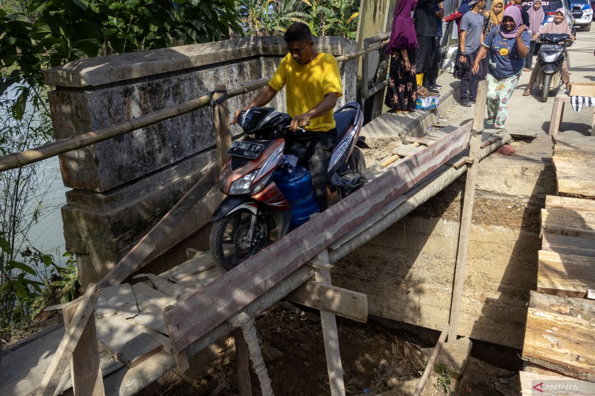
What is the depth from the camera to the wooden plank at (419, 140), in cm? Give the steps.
Opposite edges: (405, 138), (434, 143)
True size across the view: about 35.7 cm
Apparent size = sqrt((434 - 405)^2 + (143 - 138)^2) = 29 px
Focal length: about 510 px
Distance from the camera = focal length * true size / apparent size = 510 * 35.7 / 29 = 627.8 cm
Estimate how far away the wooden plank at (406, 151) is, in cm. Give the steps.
Opposite edges: (393, 149), (426, 147)
True size across the view: about 39.2 cm
Apparent size = sqrt((426 - 393)^2 + (149 - 147)^2) = 33 px
Distance from the camera = focal length * true size / apparent size = 510 * 39.2 / 33 = 605.8 cm
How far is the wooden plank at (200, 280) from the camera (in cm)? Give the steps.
Opposite edges: (181, 285), (221, 271)
True size across the view: about 29.4 cm
Apparent size = sqrt((221 - 181)^2 + (285 - 271)^2) = 42 px
Distance from the camera = focal length * true size / apparent size = 510 * 29.4 / 42 = 357.0 cm
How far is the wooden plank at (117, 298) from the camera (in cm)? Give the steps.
Opposite edges: (95, 309), (138, 309)
True size across the view: about 27.0 cm
Apparent size = 138 - 95 = 43 px
Distance from the camera = focal length * true size / apparent size = 510 * 27.0 / 43 = 320.2 cm
